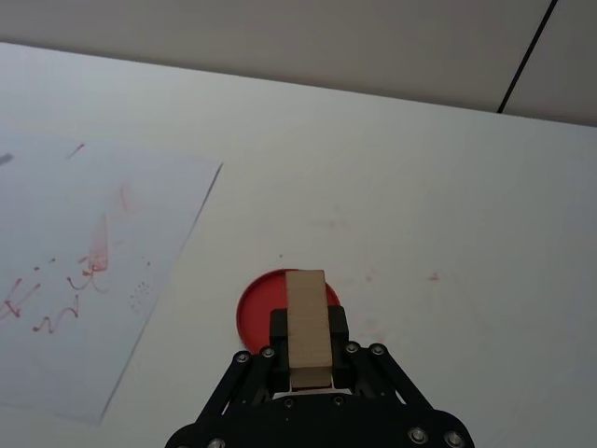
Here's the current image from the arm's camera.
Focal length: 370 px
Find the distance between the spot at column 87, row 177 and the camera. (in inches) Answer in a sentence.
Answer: Relative to the camera, the spot at column 87, row 177 sits at a depth of 11.7 inches.
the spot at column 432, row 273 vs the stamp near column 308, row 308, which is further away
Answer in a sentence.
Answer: For the spot at column 432, row 273 versus the stamp near column 308, row 308, the deeper object is the spot at column 432, row 273.
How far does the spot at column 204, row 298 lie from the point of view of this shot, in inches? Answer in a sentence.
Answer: From where the picture was taken, the spot at column 204, row 298 is about 9.4 inches away.
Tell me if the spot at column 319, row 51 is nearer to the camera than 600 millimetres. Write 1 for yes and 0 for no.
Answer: 1
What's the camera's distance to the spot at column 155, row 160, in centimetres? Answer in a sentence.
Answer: From the viewpoint of this photo, the spot at column 155, row 160 is 31.2 centimetres away.
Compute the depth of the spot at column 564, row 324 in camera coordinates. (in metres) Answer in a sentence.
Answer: The distance between the lens and the spot at column 564, row 324 is 0.244 metres.
